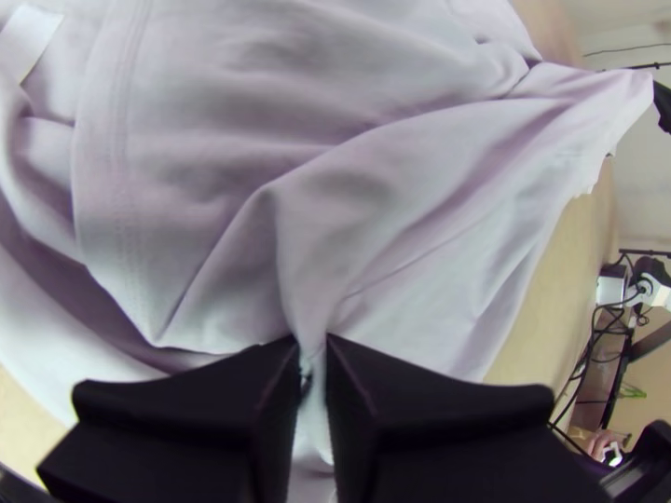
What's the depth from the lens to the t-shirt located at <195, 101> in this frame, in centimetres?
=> It's about 9.4 cm away.
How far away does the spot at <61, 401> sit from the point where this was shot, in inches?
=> Approximately 2.9 in.
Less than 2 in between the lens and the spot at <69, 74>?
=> Nope.
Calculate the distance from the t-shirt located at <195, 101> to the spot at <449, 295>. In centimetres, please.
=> About 15.7 cm.
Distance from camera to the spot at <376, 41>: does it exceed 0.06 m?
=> Yep.
